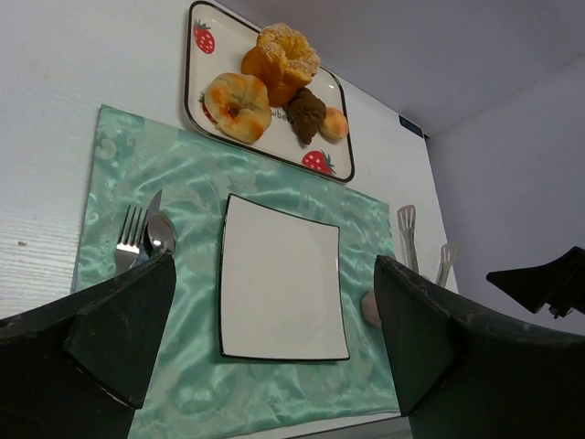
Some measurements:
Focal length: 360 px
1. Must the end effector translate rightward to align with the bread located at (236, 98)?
No
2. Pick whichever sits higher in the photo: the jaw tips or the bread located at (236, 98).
In the photo, the bread located at (236, 98) appears higher than the jaw tips.
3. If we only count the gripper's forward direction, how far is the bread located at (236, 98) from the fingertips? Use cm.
Measured along the approach axis, the fingertips are short of the bread located at (236, 98) by 40.7 centimeters.
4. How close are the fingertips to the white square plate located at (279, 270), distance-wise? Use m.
The straight-line distance between the gripper tips and the white square plate located at (279, 270) is 0.372 meters.
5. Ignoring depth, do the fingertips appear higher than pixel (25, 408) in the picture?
Yes.
